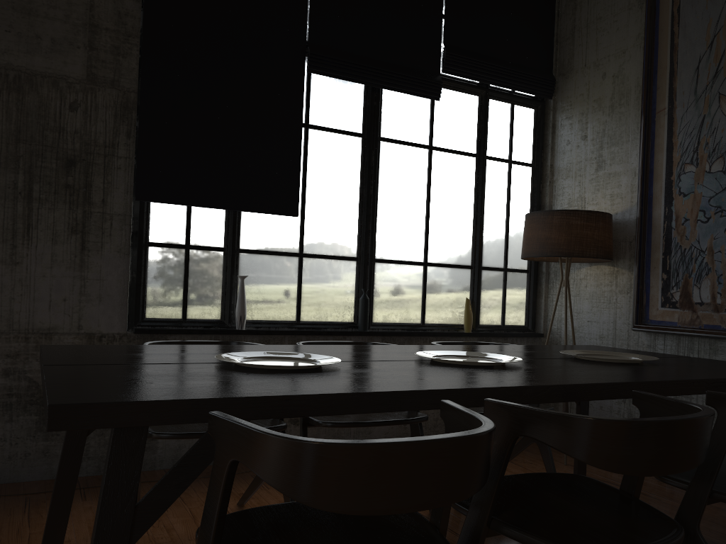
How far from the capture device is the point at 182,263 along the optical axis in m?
4.59

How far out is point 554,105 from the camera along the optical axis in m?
6.12

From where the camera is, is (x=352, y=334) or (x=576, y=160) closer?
(x=352, y=334)

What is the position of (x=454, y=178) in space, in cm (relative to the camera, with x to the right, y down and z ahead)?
(83, -103, 570)

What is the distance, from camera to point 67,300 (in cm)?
415

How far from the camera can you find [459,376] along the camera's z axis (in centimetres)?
250

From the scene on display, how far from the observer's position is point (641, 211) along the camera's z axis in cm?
507

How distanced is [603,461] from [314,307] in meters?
3.48

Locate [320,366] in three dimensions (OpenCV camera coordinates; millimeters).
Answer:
(-179, 310, 2621)

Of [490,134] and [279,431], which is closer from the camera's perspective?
[279,431]

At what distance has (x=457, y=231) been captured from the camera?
18.8 ft

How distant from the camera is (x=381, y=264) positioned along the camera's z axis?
5.37 meters

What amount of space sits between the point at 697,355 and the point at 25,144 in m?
4.94

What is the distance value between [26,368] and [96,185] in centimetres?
128

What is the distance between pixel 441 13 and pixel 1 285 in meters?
4.11

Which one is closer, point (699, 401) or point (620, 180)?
point (699, 401)

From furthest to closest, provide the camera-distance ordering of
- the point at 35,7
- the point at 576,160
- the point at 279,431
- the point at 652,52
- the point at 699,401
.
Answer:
the point at 576,160 > the point at 652,52 > the point at 699,401 > the point at 35,7 > the point at 279,431

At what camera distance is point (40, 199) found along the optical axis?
406cm

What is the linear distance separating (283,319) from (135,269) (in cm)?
118

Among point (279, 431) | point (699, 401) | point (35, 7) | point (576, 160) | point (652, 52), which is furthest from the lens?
point (576, 160)

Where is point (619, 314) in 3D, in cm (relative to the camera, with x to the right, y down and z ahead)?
(219, 19, 536)

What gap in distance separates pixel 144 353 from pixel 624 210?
13.8ft

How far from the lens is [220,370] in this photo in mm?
2371
